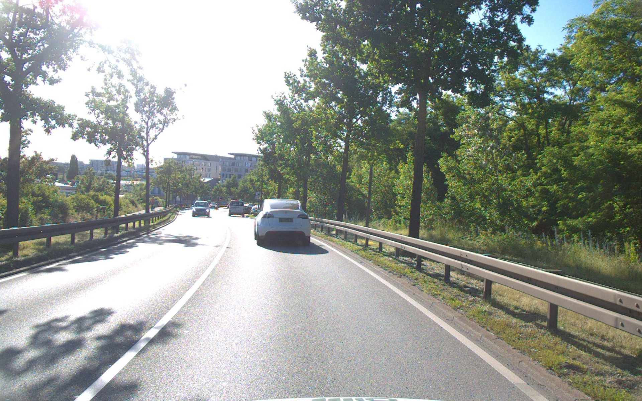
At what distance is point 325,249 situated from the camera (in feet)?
58.6

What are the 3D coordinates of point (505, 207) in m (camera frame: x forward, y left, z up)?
(26.68, -8.86, -0.45)

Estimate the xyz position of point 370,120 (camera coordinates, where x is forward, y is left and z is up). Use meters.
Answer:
(24.65, -2.02, 3.33)

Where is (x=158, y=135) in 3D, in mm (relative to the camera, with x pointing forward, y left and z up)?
(37044, 11471, 4052)

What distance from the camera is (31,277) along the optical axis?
1050 cm

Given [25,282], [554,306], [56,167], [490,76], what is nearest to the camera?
[554,306]

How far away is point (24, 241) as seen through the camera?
12202 mm

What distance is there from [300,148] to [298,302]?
1150 inches

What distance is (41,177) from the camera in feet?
98.1

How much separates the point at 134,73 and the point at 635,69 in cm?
2076

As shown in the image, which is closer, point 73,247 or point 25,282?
point 25,282

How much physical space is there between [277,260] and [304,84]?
1438 centimetres

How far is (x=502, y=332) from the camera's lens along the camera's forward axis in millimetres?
6073

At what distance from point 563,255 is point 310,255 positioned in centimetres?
770

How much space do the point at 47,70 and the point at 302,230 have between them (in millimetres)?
8807

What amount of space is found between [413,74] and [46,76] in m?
9.53

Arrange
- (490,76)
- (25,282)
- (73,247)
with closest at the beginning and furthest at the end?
(25,282)
(490,76)
(73,247)

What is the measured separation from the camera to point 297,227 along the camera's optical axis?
18.2 meters

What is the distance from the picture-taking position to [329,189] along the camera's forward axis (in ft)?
183

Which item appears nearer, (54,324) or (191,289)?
(54,324)

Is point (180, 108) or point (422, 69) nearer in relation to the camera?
point (422, 69)

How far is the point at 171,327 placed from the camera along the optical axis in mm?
6519

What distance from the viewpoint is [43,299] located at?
26.9ft
